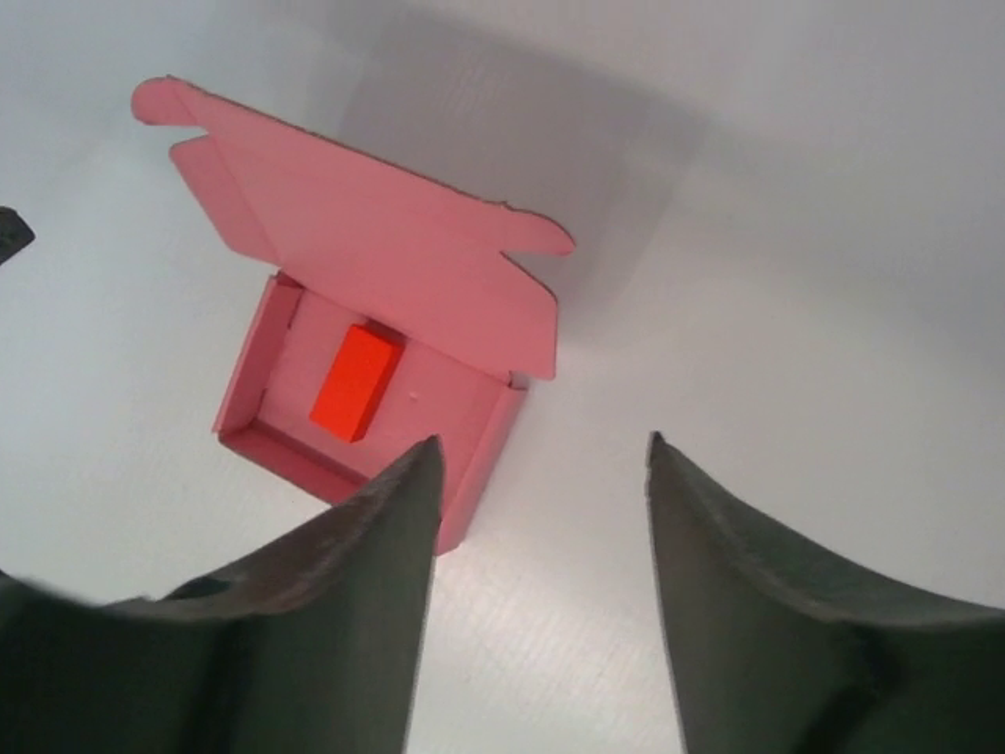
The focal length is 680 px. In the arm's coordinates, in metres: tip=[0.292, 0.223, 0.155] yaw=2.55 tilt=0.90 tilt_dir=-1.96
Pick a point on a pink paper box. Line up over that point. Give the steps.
Pink paper box: pixel (385, 247)
Spot straight below the gripper: (629, 409)
Gap right in the picture ≈ -0.079 m
Gap up in the picture ≈ 0.062 m
Picture right, in the arm's axes = (cos(yaw), sin(yaw)) = (cos(2.55), sin(2.55)) = (-0.830, 0.558)
Picture up, in the arm's axes = (-sin(yaw), cos(yaw)) = (-0.558, -0.830)
Move = gap right × picture right + gap up × picture up = -0.079 × (-0.830, 0.558) + 0.062 × (-0.558, -0.830) = (0.031, -0.096) m
Target = tip + move = (0.292, 0.223) + (0.031, -0.096) = (0.323, 0.127) m
Distance to move = √(0.031² + (-0.096)²) = 0.101 m
Lined up already (within 0.02 m)? 0.101 ≥ 0.02, so no
